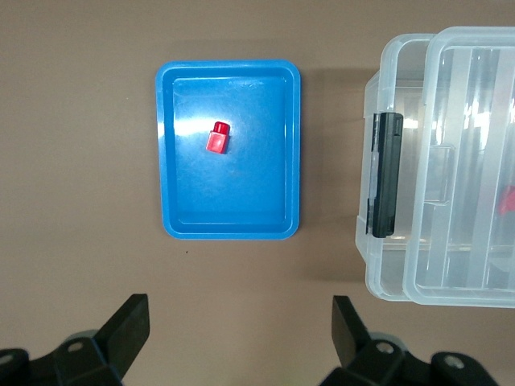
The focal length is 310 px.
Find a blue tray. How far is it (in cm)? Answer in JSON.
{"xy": [238, 193], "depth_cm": 62.4}
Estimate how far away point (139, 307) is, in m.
0.139
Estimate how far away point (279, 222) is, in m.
0.630
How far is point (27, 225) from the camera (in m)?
0.645
